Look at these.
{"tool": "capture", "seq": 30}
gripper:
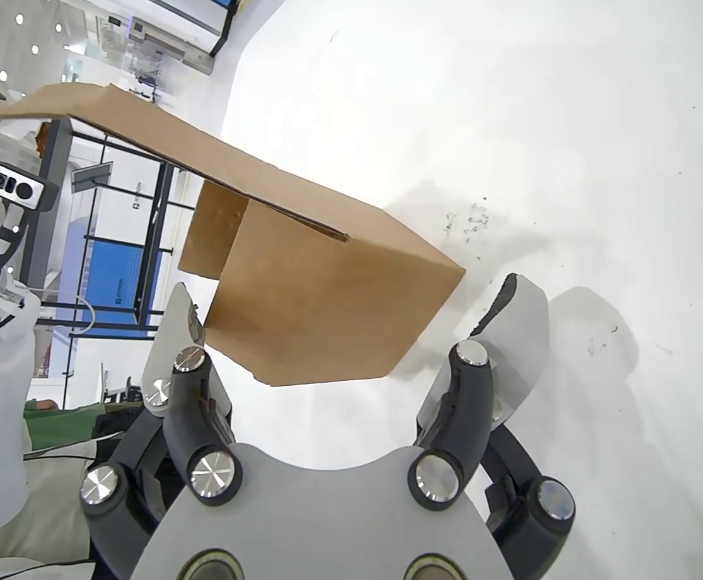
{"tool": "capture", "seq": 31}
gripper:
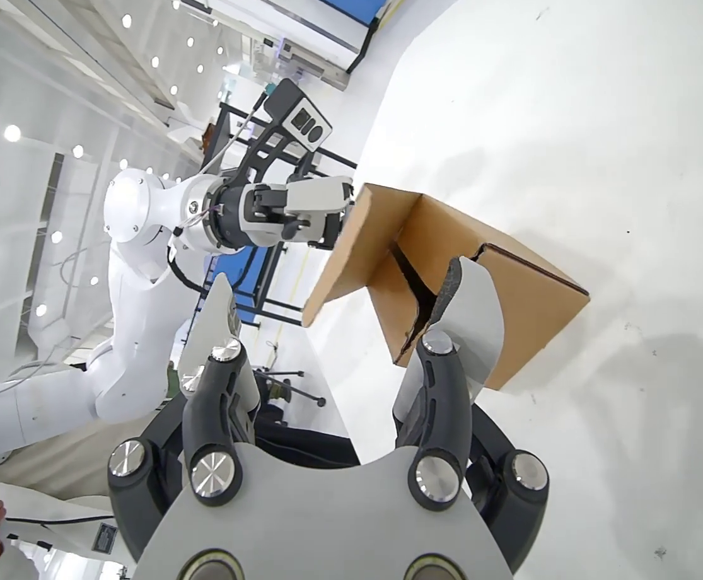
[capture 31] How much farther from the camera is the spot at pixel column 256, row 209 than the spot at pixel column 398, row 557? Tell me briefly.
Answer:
Close to 178mm.
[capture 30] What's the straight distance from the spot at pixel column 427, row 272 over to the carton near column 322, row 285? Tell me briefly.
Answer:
Roughly 50mm.
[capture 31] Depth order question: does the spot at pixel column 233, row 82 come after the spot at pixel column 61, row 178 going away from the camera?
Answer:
Yes.
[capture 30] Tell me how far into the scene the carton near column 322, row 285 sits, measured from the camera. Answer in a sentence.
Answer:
It's roughly 121mm from the lens.
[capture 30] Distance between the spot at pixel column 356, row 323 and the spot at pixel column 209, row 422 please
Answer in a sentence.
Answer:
That's roughly 78mm.
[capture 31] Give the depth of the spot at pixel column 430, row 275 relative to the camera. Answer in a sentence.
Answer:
The camera is 179mm from the spot at pixel column 430, row 275.
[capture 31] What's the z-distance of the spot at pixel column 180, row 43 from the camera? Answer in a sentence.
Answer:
It's about 3934mm away.
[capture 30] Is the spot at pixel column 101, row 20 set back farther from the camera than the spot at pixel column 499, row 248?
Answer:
Yes.
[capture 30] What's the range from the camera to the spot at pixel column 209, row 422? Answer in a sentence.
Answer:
I'd estimate 70mm.
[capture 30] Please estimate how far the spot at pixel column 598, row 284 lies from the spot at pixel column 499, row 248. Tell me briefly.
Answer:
Approximately 42mm.
